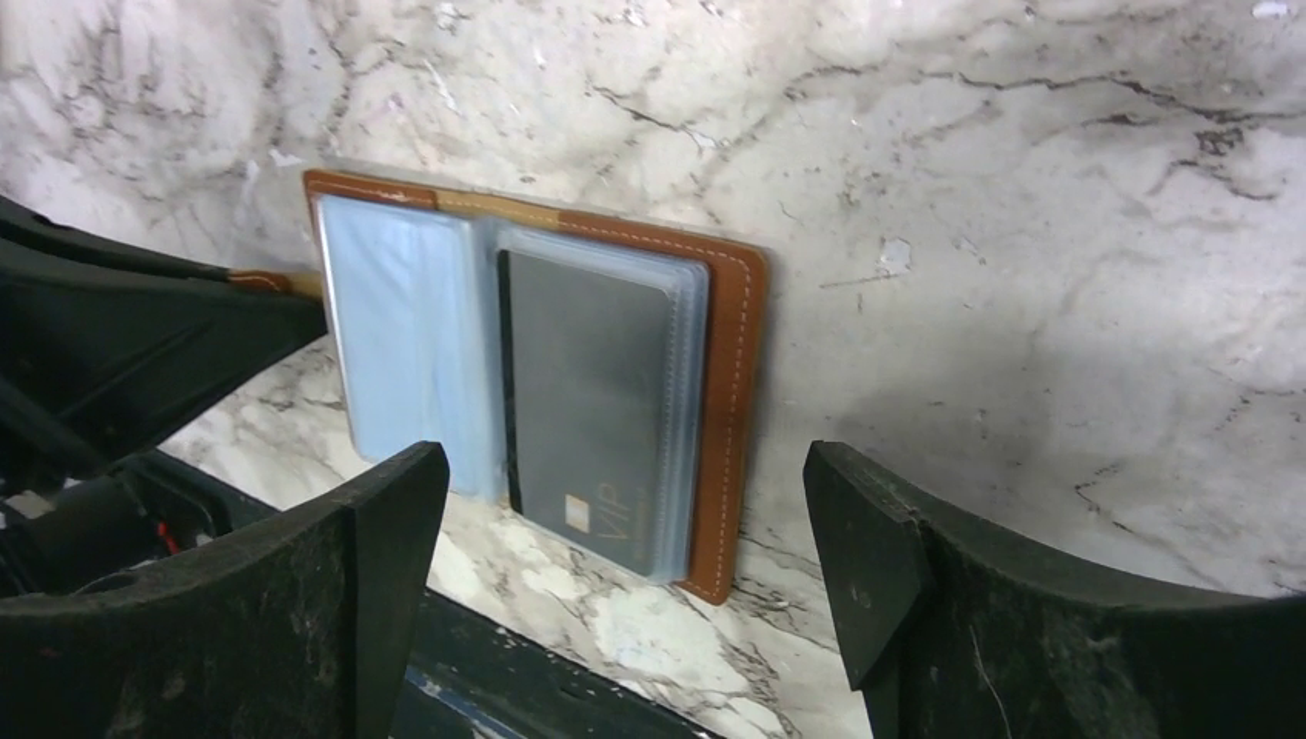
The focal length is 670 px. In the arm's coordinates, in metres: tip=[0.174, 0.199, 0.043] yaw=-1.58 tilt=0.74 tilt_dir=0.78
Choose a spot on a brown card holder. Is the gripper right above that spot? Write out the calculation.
Brown card holder: pixel (736, 262)
Where the gripper would land: (676, 420)
Error right in the picture ≈ 0.013 m
Error up in the picture ≈ 0.040 m
Picture right, in the arm's axes = (cos(yaw), sin(yaw)) = (cos(-1.58), sin(-1.58)) = (-0.009, -1.000)
Picture up, in the arm's axes = (-sin(yaw), cos(yaw)) = (1.000, -0.009)
Move = error right × picture right + error up × picture up = 0.013 × (-0.009, -1.000) + 0.040 × (1.000, -0.009) = (0.040, -0.013) m
Goal = tip + move = (0.174, 0.199) + (0.040, -0.013) = (0.214, 0.186) m
Distance to move = √(0.040² + (-0.013)²) = 0.042 m
Lined up (within 0.02 m)? 0.042 ≥ 0.02, so no
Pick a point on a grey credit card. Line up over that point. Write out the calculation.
Grey credit card: pixel (587, 319)
Where the gripper would land: (676, 420)
Error right in the picture ≈ -0.025 m
Error up in the picture ≈ 0.023 m
Picture right, in the arm's axes = (cos(yaw), sin(yaw)) = (cos(-1.58), sin(-1.58)) = (-0.009, -1.000)
Picture up, in the arm's axes = (-sin(yaw), cos(yaw)) = (1.000, -0.009)
Move = error right × picture right + error up × picture up = -0.025 × (-0.009, -1.000) + 0.023 × (1.000, -0.009) = (0.023, 0.025) m
Goal = tip + move = (0.174, 0.199) + (0.023, 0.025) = (0.197, 0.224) m
Distance to move = √(0.023² + 0.025²) = 0.034 m
Lined up before the move (within 0.02 m)? 0.034 ≥ 0.02, so no
